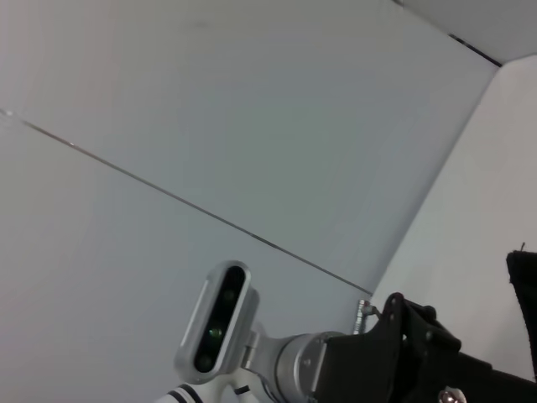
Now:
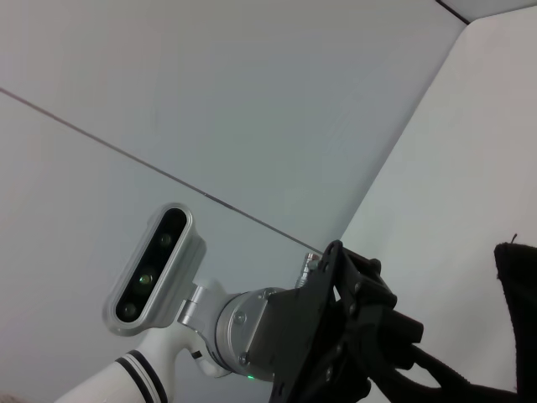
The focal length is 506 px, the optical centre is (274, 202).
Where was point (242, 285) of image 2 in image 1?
[287, 322]
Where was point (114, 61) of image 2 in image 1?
[168, 114]
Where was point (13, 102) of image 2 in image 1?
[78, 152]
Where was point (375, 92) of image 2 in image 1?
[412, 134]
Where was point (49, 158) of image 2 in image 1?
[108, 202]
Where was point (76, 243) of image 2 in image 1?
[131, 282]
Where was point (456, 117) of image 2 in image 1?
[492, 154]
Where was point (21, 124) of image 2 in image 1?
[85, 173]
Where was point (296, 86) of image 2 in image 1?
[335, 130]
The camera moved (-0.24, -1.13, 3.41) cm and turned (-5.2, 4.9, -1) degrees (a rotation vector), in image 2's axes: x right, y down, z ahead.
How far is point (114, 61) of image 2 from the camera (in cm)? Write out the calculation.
Match in image 1: (168, 114)
Lens distortion: small
With the camera's turn undone = (168, 114) rotated by (5.2, -4.9, 1) degrees = (121, 61)
Shift in x = 121 - 114 = 7 px, too small to triangulate
Depth by eye ≈ 68.4 cm
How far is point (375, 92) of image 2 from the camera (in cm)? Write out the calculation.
Match in image 1: (412, 134)
Lens distortion: small
With the camera's turn undone = (412, 134) rotated by (5.2, -4.9, 1) degrees = (370, 90)
Shift in x = 370 - 375 = -5 px, too small to triangulate
Depth by eye ≈ 78.5 cm
